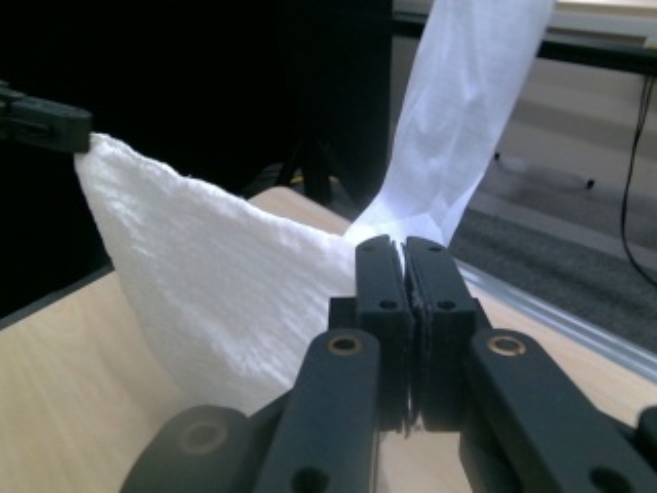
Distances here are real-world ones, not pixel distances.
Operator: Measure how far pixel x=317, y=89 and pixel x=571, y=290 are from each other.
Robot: 0.96 meters
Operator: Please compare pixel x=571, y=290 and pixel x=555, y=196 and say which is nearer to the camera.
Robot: pixel x=571, y=290
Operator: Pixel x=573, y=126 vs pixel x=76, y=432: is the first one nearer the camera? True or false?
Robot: false
